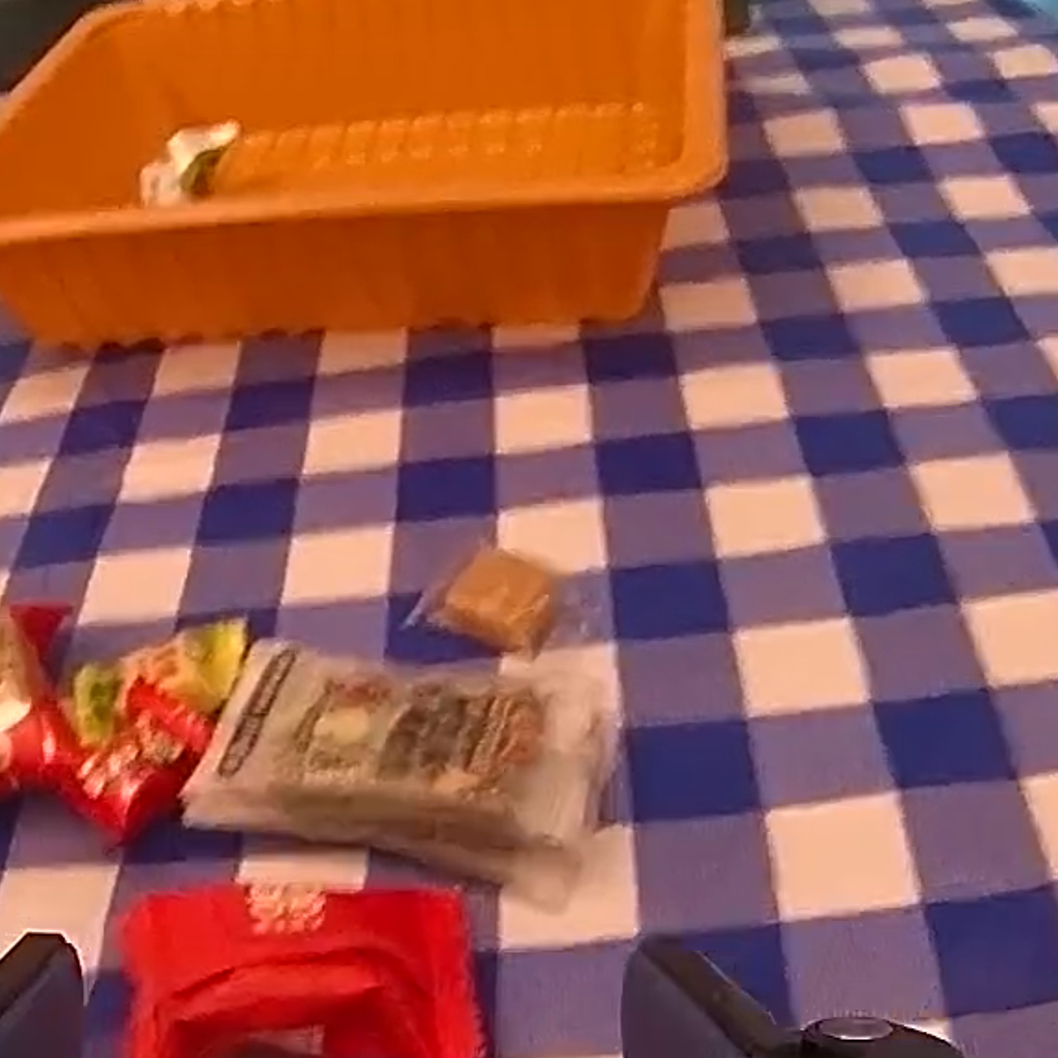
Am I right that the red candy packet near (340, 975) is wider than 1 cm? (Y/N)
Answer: Y
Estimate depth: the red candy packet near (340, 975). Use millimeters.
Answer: 244 mm
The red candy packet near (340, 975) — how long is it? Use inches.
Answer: 2.5 in
